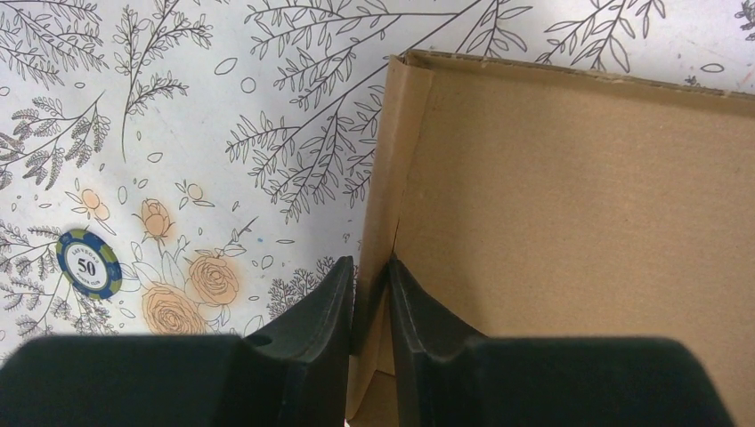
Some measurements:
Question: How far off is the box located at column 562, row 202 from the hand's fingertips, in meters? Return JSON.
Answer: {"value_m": 0.071}

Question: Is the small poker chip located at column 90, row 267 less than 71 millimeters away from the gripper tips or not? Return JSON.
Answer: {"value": false}

